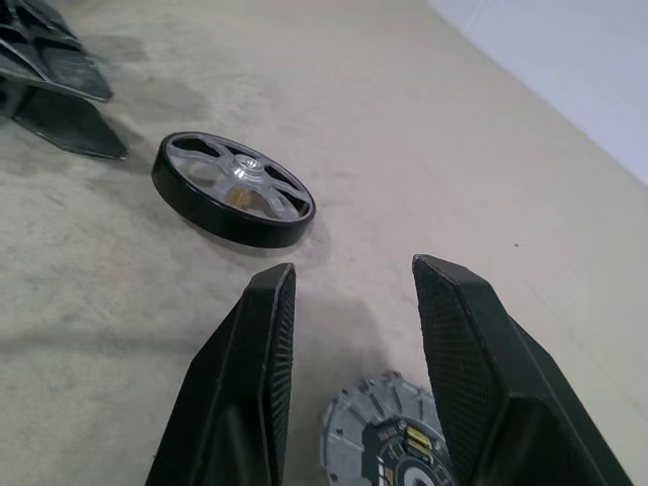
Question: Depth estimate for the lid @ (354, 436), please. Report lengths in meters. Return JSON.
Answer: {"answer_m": 0.138}

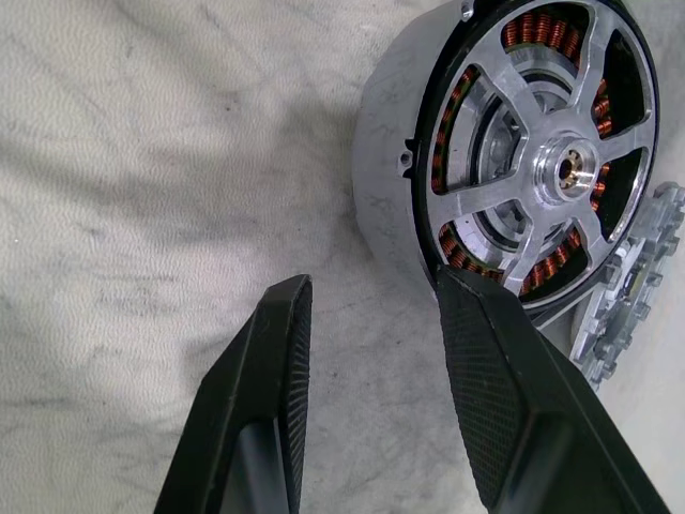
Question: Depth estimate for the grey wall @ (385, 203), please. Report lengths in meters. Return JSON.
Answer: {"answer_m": 0.106}

